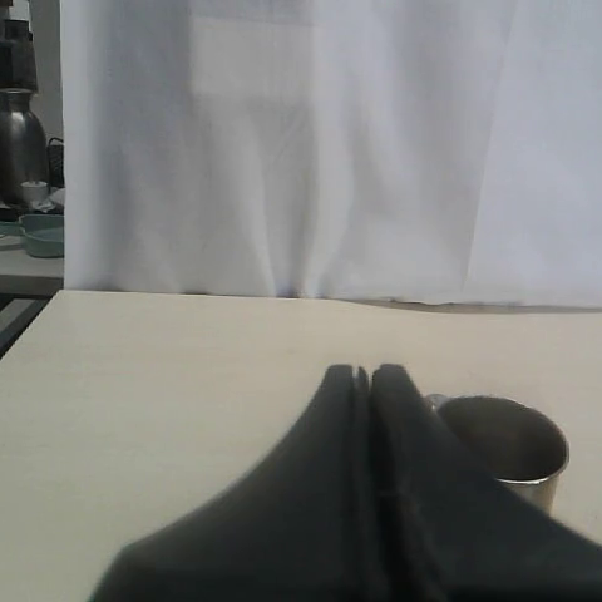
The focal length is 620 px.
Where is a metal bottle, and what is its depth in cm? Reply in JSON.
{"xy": [20, 143], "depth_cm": 93.6}
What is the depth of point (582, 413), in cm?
53.4
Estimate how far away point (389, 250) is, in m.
0.68
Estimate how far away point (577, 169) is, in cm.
67.8
